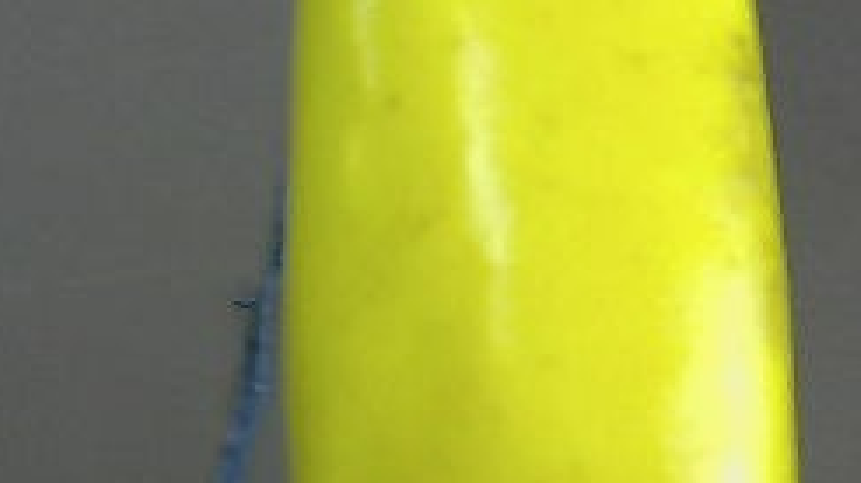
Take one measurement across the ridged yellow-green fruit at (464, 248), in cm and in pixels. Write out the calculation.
Real size ≈ 3.8 cm
Endpoints: (293, 258), (778, 231)
Apparent size = √((778 − 293)² + (258 − 231)²) = 486 px
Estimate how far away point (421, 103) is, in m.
0.12
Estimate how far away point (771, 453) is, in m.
0.12
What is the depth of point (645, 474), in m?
0.11
